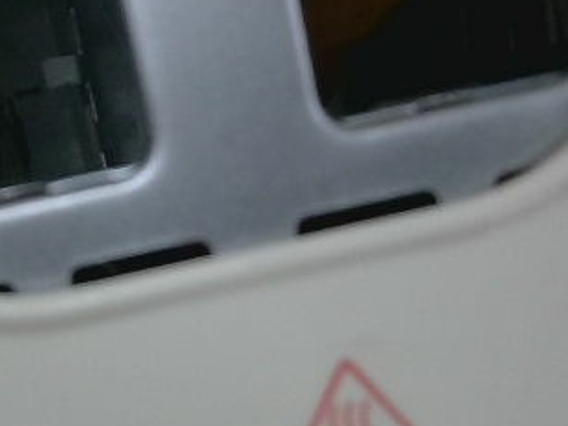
- What's the distance from my viewpoint to the point at [246, 51] in millimeters? Roughly is fine. Return JSON.
- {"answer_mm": 82}
- depth of the point at [364, 376]
[millimeters] Roughly is fine. Return JSON.
- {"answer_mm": 80}
- Say the depth of the point at [103, 315]. [millimeters] Roughly is fine. Return JSON.
- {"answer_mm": 78}
- What is the distance between the camera and the point at [8, 263] in millimeters? Roughly is fine. Return JSON.
- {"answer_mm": 81}
